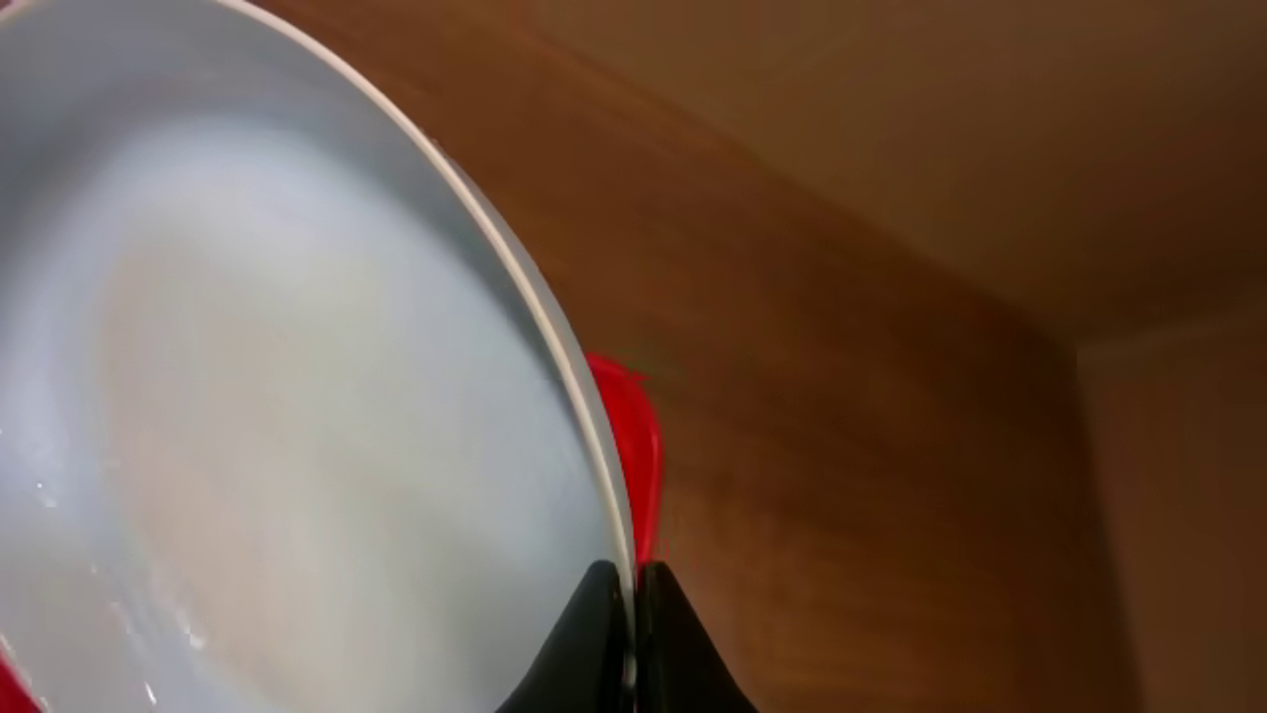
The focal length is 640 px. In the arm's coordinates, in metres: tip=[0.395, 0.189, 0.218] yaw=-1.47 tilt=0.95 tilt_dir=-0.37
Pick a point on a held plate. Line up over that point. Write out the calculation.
Held plate: pixel (260, 397)
Going straight down, the gripper lands at: (342, 601)
Offset right in the picture ≈ -0.051 m
Offset up in the picture ≈ 0.031 m
Picture right, in the arm's axes = (cos(yaw), sin(yaw)) = (cos(-1.47), sin(-1.47)) = (0.101, -0.995)
Picture up, in the arm's axes = (-sin(yaw), cos(yaw)) = (0.995, 0.101)
Move = offset right × picture right + offset up × picture up = -0.051 × (0.101, -0.995) + 0.031 × (0.995, 0.101) = (0.026, 0.054) m
Goal = tip + move = (0.395, 0.189) + (0.026, 0.054) = (0.421, 0.243) m
Distance to move = √(0.026² + 0.054²) = 0.060 m
Lined up before moving (within 0.02 m)? 0.060 ≥ 0.02, so no
